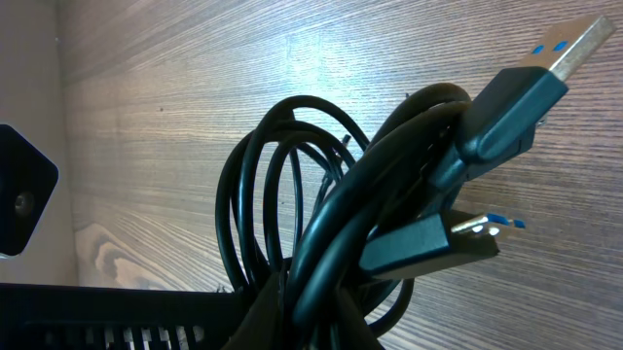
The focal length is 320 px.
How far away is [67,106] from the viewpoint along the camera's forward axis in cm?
64.2

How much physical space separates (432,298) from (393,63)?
17.6 cm

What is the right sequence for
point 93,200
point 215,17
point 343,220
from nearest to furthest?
point 343,220
point 215,17
point 93,200

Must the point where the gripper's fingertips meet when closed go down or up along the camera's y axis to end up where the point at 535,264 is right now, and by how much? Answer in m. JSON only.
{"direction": "down", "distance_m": 0.021}

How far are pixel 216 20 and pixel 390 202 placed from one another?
1.124 ft

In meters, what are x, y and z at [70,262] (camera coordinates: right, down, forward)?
(-0.528, 0.195, 0.693)

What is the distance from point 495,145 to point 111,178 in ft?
2.005

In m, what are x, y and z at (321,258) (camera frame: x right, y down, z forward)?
(0.003, 0.020, 0.074)

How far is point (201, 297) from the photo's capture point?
10.6cm

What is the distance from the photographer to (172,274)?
451 millimetres

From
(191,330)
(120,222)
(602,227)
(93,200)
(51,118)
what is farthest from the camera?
(51,118)

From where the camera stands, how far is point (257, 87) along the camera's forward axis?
1.041 feet

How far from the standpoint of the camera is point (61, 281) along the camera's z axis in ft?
2.240

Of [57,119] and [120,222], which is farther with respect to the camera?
[57,119]

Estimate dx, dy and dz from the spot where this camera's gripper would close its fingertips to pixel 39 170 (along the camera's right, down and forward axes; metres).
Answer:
(-0.112, -0.036, 0.036)

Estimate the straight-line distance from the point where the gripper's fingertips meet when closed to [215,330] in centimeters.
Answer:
3.6

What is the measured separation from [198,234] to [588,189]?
0.381 m

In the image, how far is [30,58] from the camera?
0.609 m

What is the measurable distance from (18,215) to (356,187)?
0.138 meters

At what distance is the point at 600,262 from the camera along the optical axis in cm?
17.3

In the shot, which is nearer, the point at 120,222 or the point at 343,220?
the point at 343,220

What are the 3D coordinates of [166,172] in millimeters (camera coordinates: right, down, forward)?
(-195, -2, 434)

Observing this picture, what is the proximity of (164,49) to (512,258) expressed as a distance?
0.438 m

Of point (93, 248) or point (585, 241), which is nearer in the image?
point (585, 241)

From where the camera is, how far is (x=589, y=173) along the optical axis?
0.172 m

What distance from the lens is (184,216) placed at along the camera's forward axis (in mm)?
417

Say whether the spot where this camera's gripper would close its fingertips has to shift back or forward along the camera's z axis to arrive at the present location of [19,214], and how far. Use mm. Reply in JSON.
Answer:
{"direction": "forward", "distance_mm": 30}
